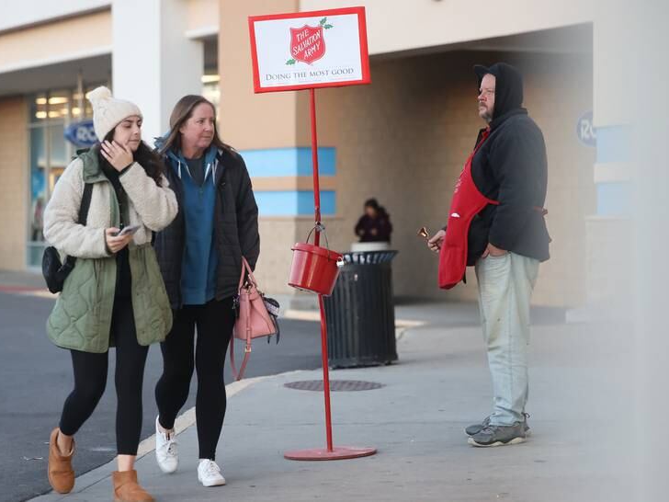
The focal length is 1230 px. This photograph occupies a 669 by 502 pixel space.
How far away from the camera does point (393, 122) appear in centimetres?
2082

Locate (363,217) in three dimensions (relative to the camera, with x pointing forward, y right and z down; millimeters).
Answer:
(19221, 452, -523)

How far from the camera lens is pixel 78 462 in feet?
22.7

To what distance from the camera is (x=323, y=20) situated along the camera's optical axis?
703 centimetres

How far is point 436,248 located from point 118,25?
15.7 meters

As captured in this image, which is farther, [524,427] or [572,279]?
[572,279]

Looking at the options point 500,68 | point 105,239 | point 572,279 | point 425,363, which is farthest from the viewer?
point 572,279

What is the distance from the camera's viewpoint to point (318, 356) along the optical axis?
40.8 feet

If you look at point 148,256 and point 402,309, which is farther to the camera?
point 402,309

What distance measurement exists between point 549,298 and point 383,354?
8270 mm

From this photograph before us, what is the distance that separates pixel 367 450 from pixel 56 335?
1923 mm

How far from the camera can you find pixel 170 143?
6144 millimetres

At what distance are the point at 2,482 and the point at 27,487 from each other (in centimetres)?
22

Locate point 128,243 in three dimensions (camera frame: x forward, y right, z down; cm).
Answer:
(566, -95, -4)

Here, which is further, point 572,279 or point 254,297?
point 572,279

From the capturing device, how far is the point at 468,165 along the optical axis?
687 centimetres

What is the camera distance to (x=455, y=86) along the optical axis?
20.3 meters

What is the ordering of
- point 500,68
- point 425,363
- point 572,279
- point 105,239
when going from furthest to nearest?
point 572,279, point 425,363, point 500,68, point 105,239

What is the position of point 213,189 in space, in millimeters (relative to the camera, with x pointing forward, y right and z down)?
(6138, -603, -305)

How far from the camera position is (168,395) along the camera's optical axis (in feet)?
20.6

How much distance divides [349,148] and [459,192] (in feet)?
43.5

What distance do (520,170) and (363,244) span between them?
10.5m

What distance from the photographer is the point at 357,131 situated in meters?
20.1
